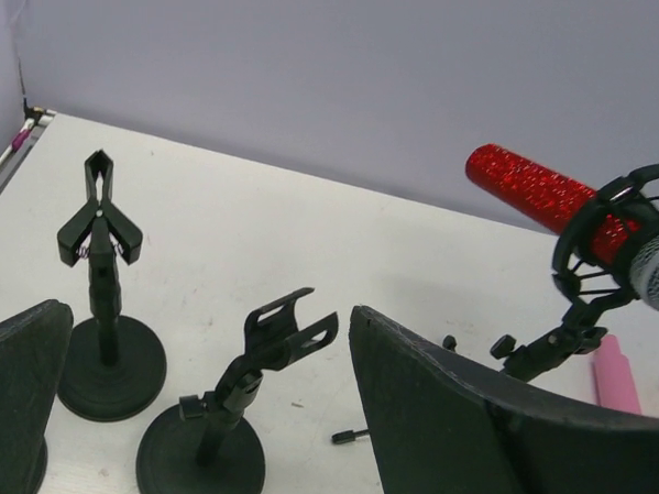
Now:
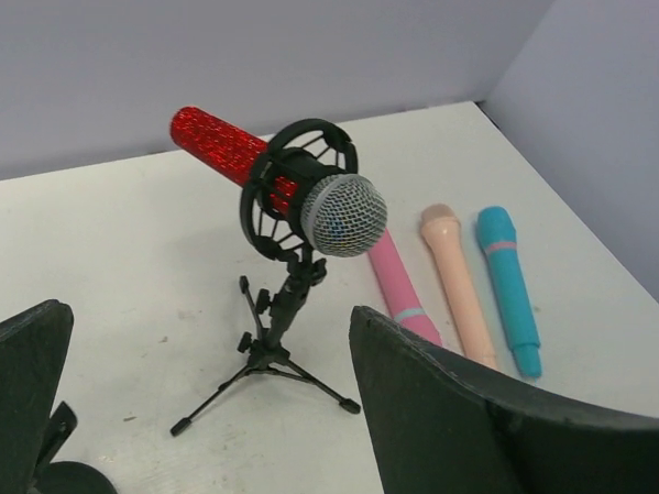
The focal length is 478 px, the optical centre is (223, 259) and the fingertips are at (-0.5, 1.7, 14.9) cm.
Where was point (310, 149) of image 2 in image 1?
out of view
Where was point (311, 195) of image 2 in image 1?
out of view
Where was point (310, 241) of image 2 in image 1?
[639, 283]
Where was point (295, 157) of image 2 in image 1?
[639, 204]
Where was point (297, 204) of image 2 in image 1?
[635, 244]
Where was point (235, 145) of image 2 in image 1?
[549, 187]
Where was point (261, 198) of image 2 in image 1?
[579, 236]
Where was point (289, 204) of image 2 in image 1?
[620, 244]
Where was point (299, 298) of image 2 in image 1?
[558, 357]
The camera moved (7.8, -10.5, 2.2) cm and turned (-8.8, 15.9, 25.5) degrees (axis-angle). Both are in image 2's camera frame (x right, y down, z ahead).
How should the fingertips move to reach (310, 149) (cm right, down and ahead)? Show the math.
In image 1: out of view, so can't triangulate
Depth ≈ 33.0 cm
Right of the camera = (x - centre x) × depth / focal length = (310 - 223) × 33.0 / 478 = 6.0 cm
Down from the camera = (y - centre y) × depth / focal length = (149 - 259) × 33.0 / 478 = -7.6 cm
Offset = (right, down, depth) - fingertips = (6.0, -7.6, 33.0) - (-0.5, 1.7, 14.9) = (6.5, -9.3, 18.1) cm
If I closed now, would that point be between the fingertips? no
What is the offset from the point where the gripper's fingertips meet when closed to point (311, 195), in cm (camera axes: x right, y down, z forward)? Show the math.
In image 1: out of view, so can't triangulate
Depth ≈ 28.5 cm
Right of the camera = (x - centre x) × depth / focal length = (311 - 223) × 28.5 / 478 = 5.2 cm
Down from the camera = (y - centre y) × depth / focal length = (195 - 259) × 28.5 / 478 = -3.8 cm
Offset = (right, down, depth) - fingertips = (5.2, -3.8, 28.5) - (-0.5, 1.7, 14.9) = (5.7, -5.5, 13.6) cm
If I closed now, would that point be between the fingertips? no
